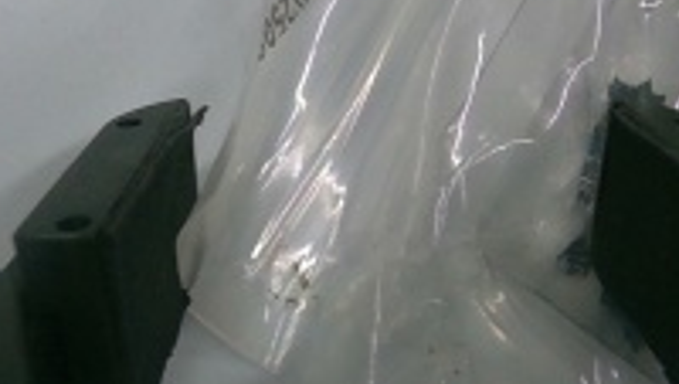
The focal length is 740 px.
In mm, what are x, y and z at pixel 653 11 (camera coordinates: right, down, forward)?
(50, -29, 116)

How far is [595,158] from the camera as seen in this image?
4.06 inches

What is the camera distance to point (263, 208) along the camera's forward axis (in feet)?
0.347

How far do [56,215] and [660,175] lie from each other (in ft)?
0.213

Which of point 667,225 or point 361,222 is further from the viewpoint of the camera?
point 361,222

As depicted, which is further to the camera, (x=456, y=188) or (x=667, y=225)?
(x=456, y=188)

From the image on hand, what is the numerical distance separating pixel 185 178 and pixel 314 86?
2.8 centimetres

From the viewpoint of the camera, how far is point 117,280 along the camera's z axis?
7.0 cm

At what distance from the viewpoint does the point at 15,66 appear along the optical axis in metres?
0.108

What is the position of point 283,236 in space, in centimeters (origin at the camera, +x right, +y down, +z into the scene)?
(-0.8, 0.6, 10.5)

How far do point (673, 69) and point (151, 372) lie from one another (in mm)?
82

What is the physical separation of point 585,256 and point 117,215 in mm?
64

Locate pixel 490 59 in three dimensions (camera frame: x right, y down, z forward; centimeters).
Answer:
(2.4, -2.1, 11.5)

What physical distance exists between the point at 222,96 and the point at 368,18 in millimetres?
26

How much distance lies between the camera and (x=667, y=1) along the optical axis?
0.116m

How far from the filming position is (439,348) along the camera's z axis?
0.344 feet

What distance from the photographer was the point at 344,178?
10.8 centimetres

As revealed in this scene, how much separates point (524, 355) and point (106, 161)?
63 millimetres

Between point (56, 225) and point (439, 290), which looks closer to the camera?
point (56, 225)

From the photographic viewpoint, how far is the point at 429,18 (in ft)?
0.383

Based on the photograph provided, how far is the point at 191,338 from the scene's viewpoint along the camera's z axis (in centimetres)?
10.1
